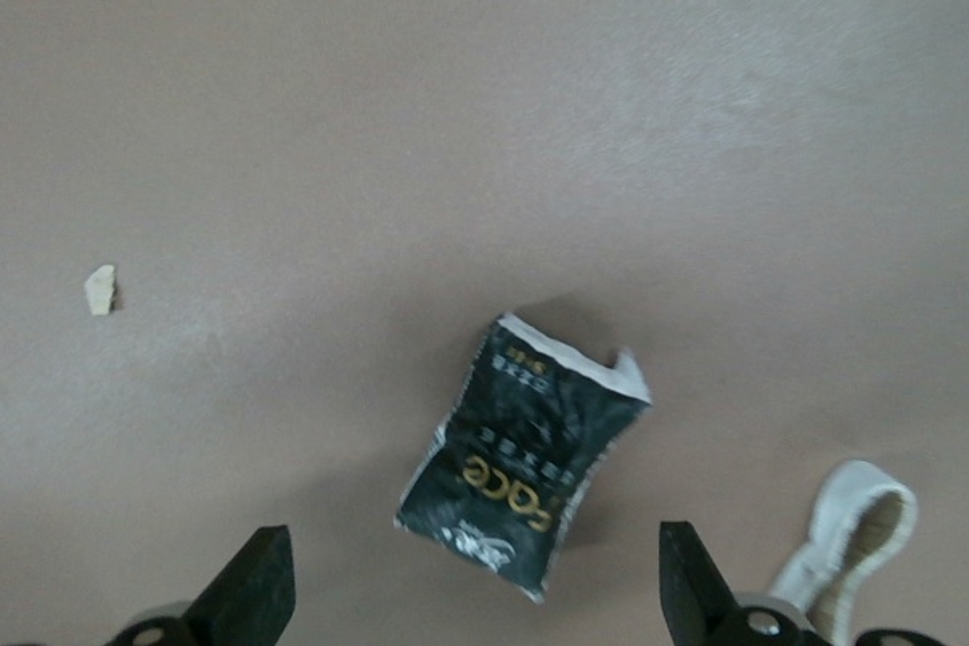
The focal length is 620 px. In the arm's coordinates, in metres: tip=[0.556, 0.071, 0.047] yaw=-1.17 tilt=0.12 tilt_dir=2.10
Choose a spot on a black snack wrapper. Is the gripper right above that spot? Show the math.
Black snack wrapper: pixel (523, 460)
Spot straight below the gripper: (494, 488)
Offset right in the picture ≈ 0.009 m
Offset up in the picture ≈ 0.009 m
Picture right, in the arm's axes = (cos(yaw), sin(yaw)) = (cos(-1.17), sin(-1.17)) = (0.390, -0.921)
Picture up, in the arm's axes = (-sin(yaw), cos(yaw)) = (0.921, 0.390)
Move = offset right × picture right + offset up × picture up = 0.009 × (0.390, -0.921) + 0.009 × (0.921, 0.390) = (0.012, -0.005) m
New position = tip + move = (0.556, 0.071) + (0.012, -0.005) = (0.568, 0.066) m
Length of the move = √(0.012² + (-0.005)²) = 0.013 m
Lined up (within 0.02 m)? 0.013 < 0.02, so yes
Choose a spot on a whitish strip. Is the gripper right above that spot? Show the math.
Whitish strip: pixel (852, 524)
Spot straight below the gripper: (494, 488)
Offset right in the picture ≈ 0.114 m
Offset up in the picture ≈ -0.016 m
Picture right, in the arm's axes = (cos(yaw), sin(yaw)) = (cos(-1.17), sin(-1.17)) = (0.390, -0.921)
Picture up, in the arm's axes = (-sin(yaw), cos(yaw)) = (0.921, 0.390)
Move = offset right × picture right + offset up × picture up = 0.114 × (0.390, -0.921) + (-0.016) × (0.921, 0.390) = (0.030, -0.111) m
New position = tip + move = (0.556, 0.071) + (0.030, -0.111) = (0.586, -0.040) m
Length of the move = √(0.030² + (-0.111)²) = 0.115 m
Lined up (within 0.02 m)? 0.115 ≥ 0.02, so no
